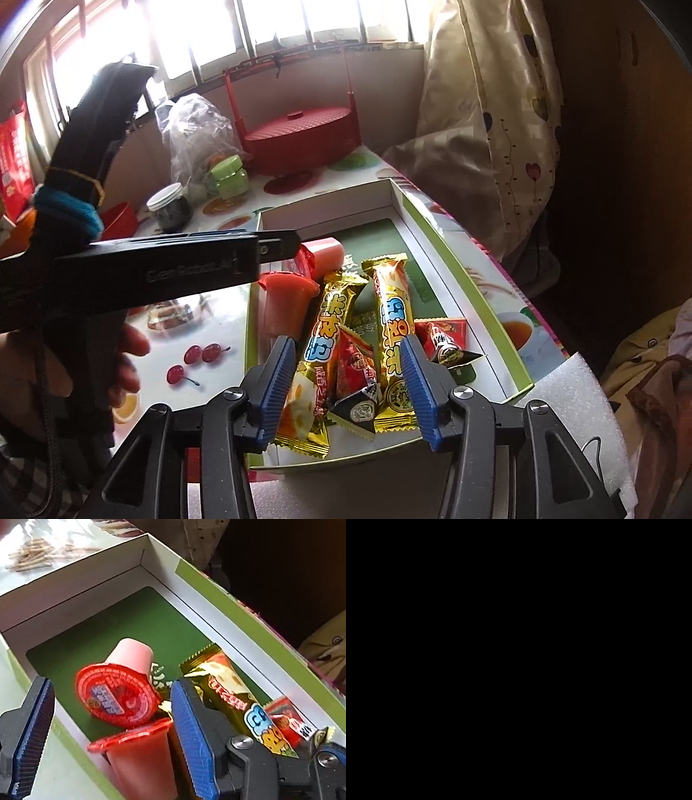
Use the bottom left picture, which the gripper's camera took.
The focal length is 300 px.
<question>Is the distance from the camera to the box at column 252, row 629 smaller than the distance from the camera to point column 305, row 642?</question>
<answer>Yes.</answer>
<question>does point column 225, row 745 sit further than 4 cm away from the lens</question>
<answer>Yes.</answer>
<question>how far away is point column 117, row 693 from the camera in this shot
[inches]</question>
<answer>6.3</answer>
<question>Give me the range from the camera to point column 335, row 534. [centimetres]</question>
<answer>73.8</answer>
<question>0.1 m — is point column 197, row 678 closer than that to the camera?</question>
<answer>No.</answer>
